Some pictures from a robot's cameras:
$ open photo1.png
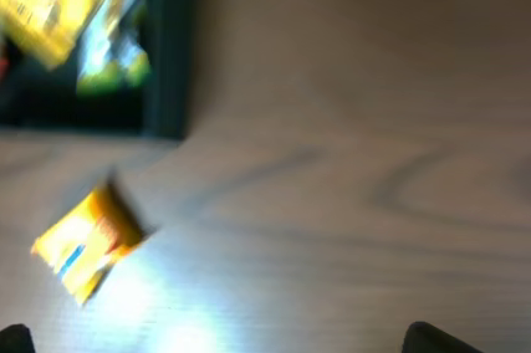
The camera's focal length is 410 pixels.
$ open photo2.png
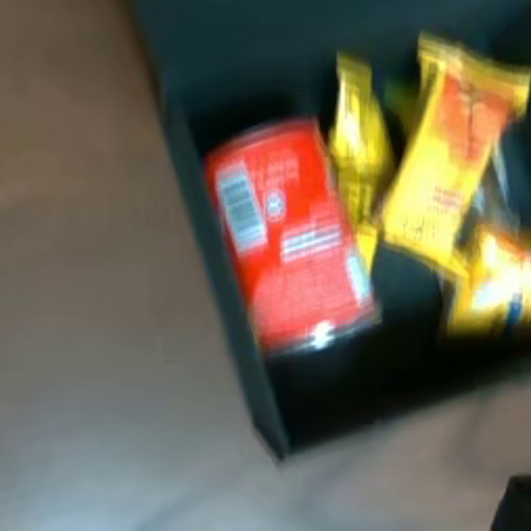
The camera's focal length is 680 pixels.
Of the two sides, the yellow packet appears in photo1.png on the left.
